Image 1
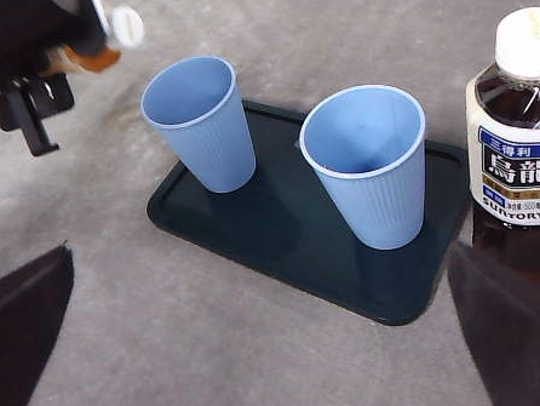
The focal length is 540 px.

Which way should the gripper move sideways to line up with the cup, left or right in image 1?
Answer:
Right
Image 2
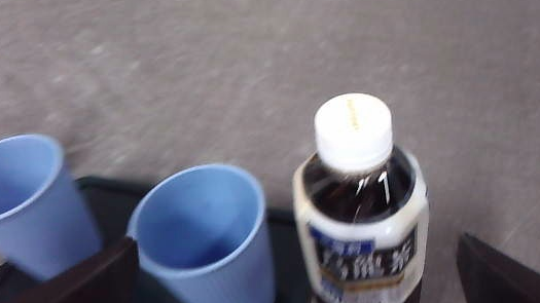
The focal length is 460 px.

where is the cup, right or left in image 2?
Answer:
Left
